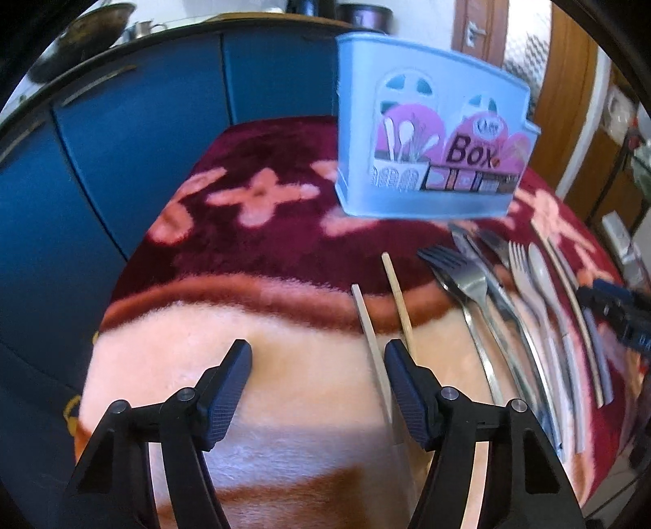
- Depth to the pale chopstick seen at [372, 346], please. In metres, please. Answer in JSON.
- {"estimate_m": 0.120}
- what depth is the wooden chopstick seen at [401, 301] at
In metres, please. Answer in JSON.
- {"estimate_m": 0.132}
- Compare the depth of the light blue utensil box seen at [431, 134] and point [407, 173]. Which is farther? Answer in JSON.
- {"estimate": "point [407, 173]"}
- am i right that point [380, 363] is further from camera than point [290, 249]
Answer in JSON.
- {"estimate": false}
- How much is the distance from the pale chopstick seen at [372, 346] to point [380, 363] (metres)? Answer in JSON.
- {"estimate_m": 0.010}
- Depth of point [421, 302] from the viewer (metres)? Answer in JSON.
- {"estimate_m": 0.136}
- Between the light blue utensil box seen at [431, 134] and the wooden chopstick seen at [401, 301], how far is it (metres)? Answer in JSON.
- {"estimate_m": 0.114}
